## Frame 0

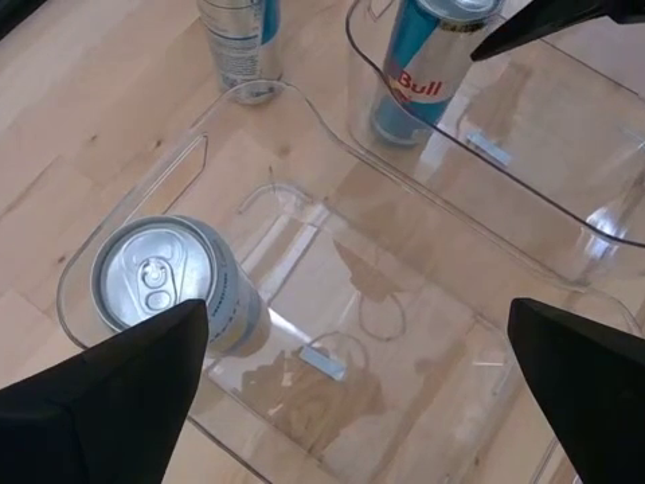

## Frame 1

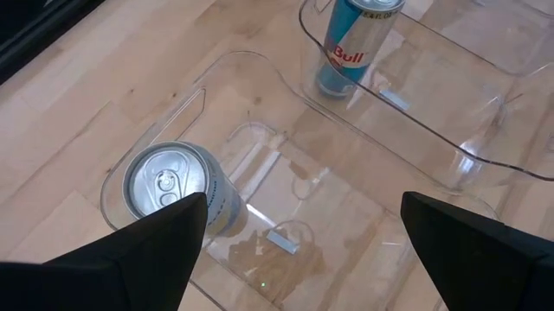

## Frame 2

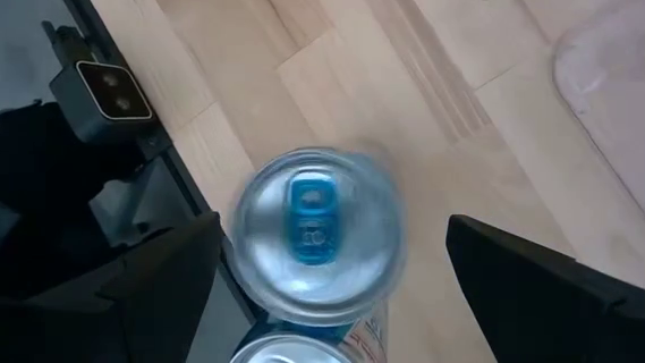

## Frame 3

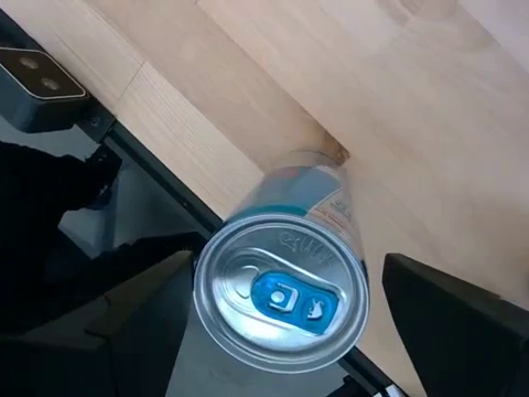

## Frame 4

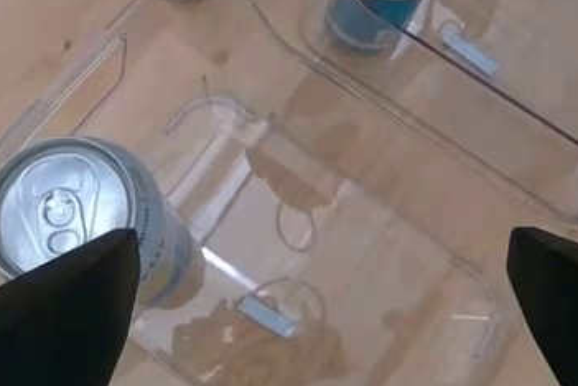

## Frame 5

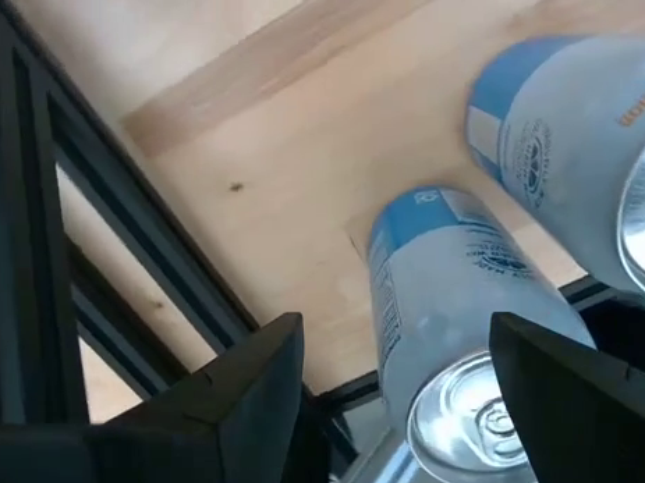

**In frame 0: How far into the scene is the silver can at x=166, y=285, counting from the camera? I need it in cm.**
19

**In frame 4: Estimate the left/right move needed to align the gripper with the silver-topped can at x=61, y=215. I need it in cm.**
9 to the left

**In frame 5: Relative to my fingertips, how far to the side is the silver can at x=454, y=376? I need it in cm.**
2 to the right

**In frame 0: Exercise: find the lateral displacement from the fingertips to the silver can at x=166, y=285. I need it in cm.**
8 to the left

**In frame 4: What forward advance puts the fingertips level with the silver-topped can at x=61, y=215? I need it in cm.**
8

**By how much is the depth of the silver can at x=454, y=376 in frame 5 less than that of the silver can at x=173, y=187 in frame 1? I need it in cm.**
6

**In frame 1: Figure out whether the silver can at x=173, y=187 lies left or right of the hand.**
left

